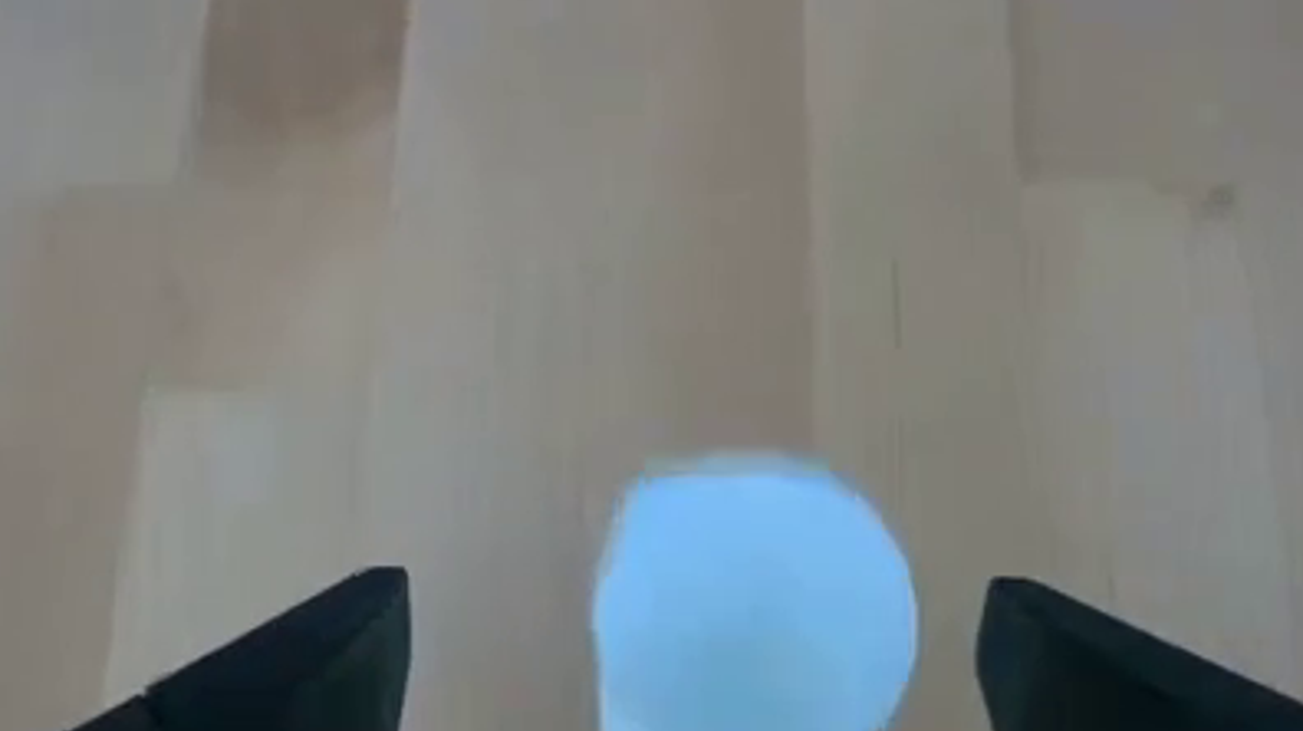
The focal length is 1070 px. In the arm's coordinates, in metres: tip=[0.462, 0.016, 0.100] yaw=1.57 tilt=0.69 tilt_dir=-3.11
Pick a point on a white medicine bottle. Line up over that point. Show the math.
White medicine bottle: pixel (751, 640)
Spot straight below the gripper: (690, 652)
Offset right in the image ≈ 0.007 m
Offset up in the image ≈ 0.001 m
Image right, in the arm's axes = (cos(yaw), sin(yaw)) = (cos(1.57), sin(1.57)) = (0.001, 1.000)
Image up, in the arm's axes = (-sin(yaw), cos(yaw)) = (-1.000, 0.001)
Move = offset right * image right + offset up * image up = 0.007 * (0.001, 1.000) + 0.001 * (-1.000, 0.001) = (-0.001, 0.007) m
New position = tip + move = (0.462, 0.016) + (-0.001, 0.007) = (0.461, 0.023) m
Length of the move = sqrt((-0.001)^2 + 0.007^2) = 0.007 m
Lined up before moving (within 0.02 m)? 0.007 < 0.02, so yes
